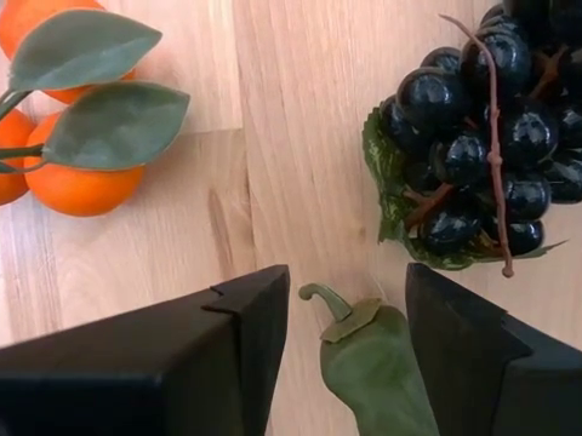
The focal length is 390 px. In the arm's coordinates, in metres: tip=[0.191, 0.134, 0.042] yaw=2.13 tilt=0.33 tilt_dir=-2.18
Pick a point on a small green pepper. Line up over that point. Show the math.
Small green pepper: pixel (376, 362)
Going straight down, the gripper lands at: (350, 256)
Offset right in the image ≈ 0.010 m
Offset up in the image ≈ -0.032 m
Image right, in the arm's axes = (cos(yaw), sin(yaw)) = (cos(2.13), sin(2.13)) = (-0.531, 0.848)
Image up, in the arm's axes = (-sin(yaw), cos(yaw)) = (-0.848, -0.531)
Move = offset right × image right + offset up × image up = 0.010 × (-0.531, 0.848) + (-0.032) × (-0.848, -0.531) = (0.022, 0.025) m
Target = tip + move = (0.191, 0.134) + (0.022, 0.025) = (0.213, 0.159) m
Distance to move = √(0.022² + 0.025²) = 0.033 m
Already lined up (within 0.02 m)? 0.033 ≥ 0.02, so no
